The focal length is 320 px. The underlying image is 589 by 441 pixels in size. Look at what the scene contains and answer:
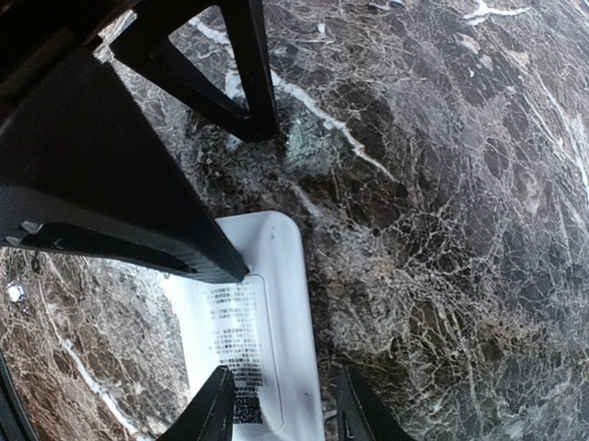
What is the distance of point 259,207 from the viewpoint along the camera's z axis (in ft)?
0.424

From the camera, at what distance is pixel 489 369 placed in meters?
0.108

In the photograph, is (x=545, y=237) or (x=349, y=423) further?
(x=545, y=237)

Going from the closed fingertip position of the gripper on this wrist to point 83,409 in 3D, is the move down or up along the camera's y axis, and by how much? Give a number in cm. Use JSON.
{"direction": "down", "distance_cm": 4.5}

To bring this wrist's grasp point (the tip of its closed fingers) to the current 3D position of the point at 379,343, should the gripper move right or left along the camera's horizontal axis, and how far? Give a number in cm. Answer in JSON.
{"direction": "right", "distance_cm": 3.7}

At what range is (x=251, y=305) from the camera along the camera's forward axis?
10.0 centimetres

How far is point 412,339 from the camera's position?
0.114 metres

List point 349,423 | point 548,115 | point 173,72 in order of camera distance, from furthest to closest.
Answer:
point 548,115, point 173,72, point 349,423

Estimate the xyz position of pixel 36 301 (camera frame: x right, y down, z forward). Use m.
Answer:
(-0.137, 0.044, 0.132)

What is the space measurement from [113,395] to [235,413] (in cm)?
7.2

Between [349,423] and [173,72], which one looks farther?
[173,72]

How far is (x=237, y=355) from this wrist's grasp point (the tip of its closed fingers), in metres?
0.018

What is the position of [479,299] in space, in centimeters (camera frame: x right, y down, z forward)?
(8.2, 3.3, 11.4)

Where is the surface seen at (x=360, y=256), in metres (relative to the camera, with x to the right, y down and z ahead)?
(0.029, 0.014, 0.122)

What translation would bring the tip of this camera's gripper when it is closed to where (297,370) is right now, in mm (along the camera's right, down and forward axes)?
(4, -1, 5)

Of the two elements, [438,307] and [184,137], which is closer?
[438,307]

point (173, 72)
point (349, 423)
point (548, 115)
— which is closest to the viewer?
point (349, 423)

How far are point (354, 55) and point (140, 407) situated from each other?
197 mm

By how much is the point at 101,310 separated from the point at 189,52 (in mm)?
138

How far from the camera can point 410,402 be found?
4.32 inches

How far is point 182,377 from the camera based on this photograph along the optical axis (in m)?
0.120

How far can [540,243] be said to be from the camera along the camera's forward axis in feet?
0.377

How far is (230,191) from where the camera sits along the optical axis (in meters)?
0.131

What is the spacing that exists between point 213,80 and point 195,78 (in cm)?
3.3

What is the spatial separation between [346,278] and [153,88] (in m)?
0.133

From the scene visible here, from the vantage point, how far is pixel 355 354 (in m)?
0.116

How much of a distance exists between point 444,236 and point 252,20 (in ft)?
0.356
